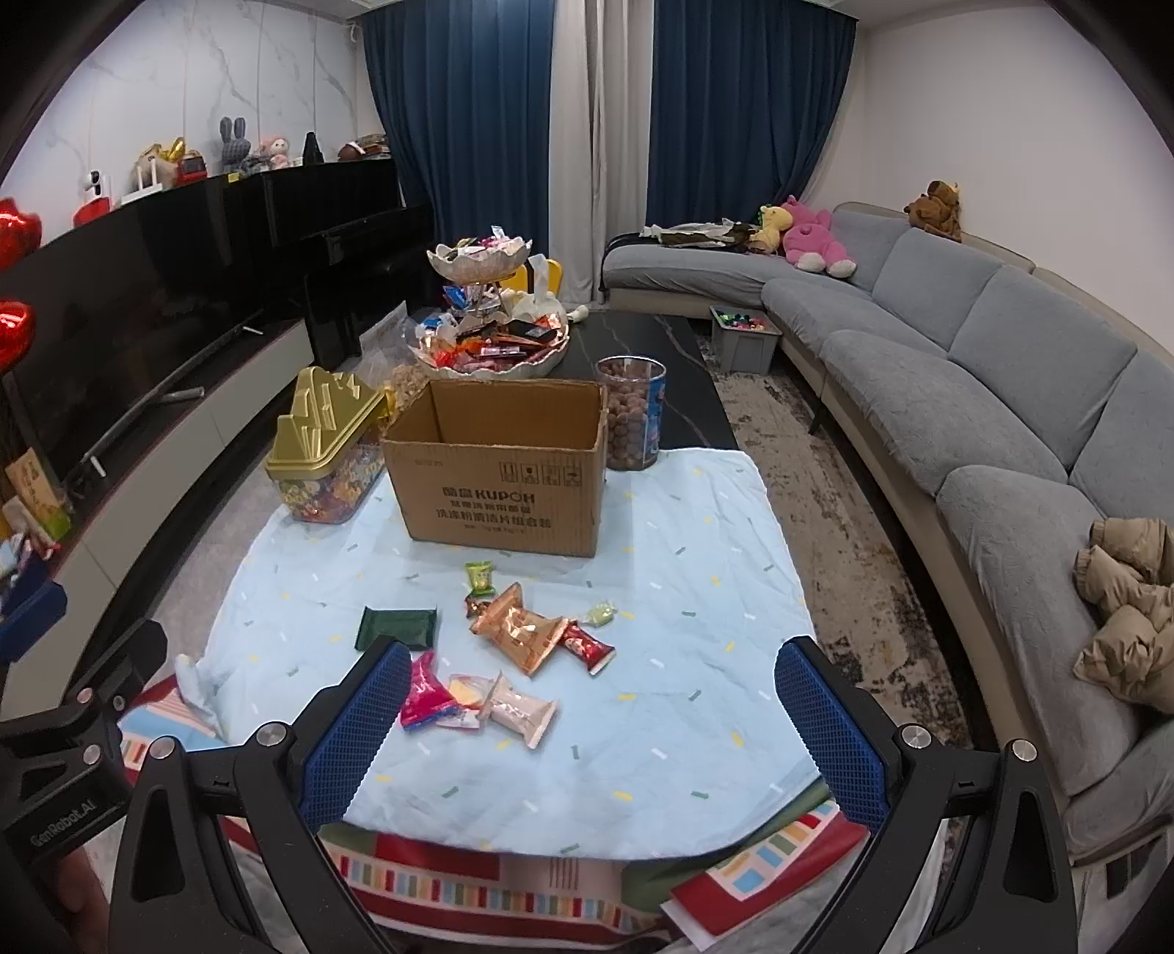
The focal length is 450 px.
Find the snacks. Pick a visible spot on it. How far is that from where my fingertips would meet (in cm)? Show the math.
Where the fingertips would meet: pixel (597, 629), depth ≈ 12.9 cm
Snacks: pixel (513, 632), depth ≈ 40.5 cm
Ahead = object depth - fingertip depth = 40.5 - 12.9 = 27.6 cm
Right of the fingertips ≈ -7.5 cm
Down from the fingertips ≈ 8.1 cm
Straight-line distance = √(ahead² + right² + down²) = √(27.6² + (-7.5)² + 8.1²) = 29.7 cm
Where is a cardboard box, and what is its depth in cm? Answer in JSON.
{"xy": [506, 478], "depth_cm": 44.6}
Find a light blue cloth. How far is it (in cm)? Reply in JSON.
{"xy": [660, 698], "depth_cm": 38.5}
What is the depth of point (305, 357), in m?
1.56
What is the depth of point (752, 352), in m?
1.75
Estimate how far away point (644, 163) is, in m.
2.12
